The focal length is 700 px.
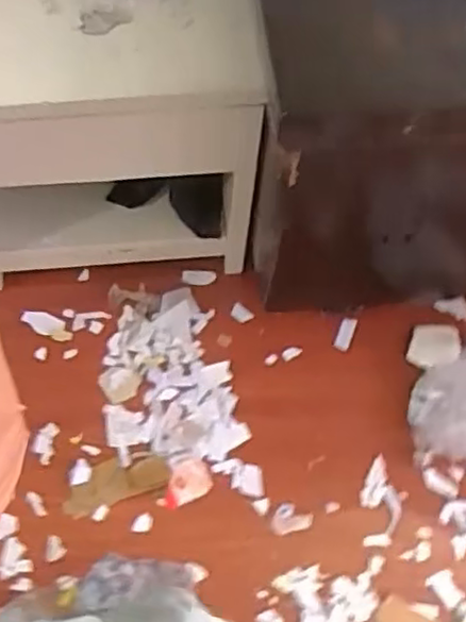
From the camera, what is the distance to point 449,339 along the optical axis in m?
1.411

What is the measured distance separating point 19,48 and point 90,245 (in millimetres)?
454

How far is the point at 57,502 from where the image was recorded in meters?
1.259

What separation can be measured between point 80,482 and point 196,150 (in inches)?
24.75

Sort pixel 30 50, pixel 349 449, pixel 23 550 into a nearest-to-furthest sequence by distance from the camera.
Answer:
pixel 30 50 → pixel 23 550 → pixel 349 449

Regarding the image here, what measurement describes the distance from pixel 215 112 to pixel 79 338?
594 mm

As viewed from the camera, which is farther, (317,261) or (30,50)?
(317,261)

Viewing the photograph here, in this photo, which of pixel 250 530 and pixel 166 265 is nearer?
pixel 250 530

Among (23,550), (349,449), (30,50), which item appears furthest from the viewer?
(349,449)

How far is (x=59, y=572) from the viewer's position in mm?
1199

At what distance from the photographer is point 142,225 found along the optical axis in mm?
1371

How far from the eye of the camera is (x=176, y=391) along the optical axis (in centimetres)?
135.4

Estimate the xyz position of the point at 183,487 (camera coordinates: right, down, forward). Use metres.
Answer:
(-0.090, 0.311, 1.282)

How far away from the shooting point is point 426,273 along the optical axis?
1.306 metres

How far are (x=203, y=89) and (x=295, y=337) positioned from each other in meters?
0.587

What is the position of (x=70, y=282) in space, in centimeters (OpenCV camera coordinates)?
(-33.7, -6.0, 143.8)

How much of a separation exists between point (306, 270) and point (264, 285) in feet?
0.317

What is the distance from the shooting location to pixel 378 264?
1.336 m

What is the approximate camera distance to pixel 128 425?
4.331 feet

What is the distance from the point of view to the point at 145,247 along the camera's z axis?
1.390 m

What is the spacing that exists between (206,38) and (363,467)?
31.20 inches

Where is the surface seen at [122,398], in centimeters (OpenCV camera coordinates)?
(-21.0, 16.4, 134.2)

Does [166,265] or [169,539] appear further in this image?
[166,265]
